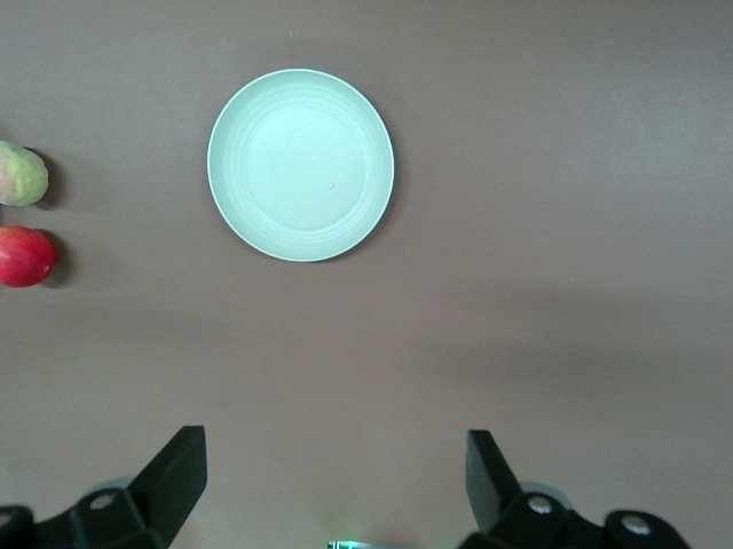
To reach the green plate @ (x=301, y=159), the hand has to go left.
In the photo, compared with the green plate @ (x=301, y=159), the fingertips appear lower.
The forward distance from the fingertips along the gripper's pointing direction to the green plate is 16in.
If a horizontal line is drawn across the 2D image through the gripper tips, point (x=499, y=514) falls below it.
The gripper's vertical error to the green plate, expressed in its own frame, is 6in up.
